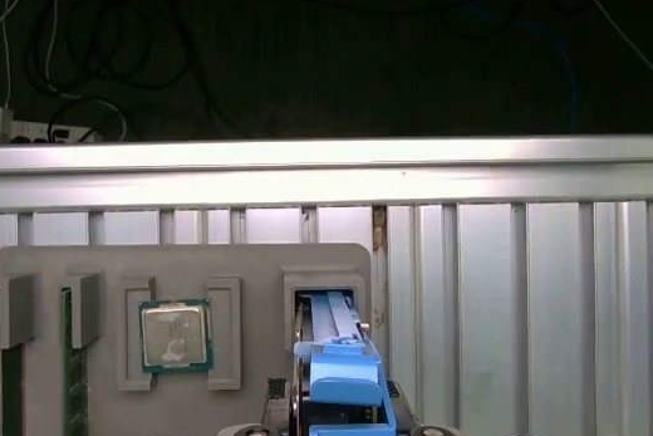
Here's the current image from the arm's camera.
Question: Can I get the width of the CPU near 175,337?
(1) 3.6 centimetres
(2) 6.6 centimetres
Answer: 1

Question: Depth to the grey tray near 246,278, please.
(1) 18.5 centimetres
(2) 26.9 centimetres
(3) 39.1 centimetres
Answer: 2

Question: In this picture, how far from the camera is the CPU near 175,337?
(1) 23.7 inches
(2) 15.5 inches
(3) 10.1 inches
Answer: 3

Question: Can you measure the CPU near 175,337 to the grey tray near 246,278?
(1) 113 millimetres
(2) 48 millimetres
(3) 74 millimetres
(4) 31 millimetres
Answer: 2

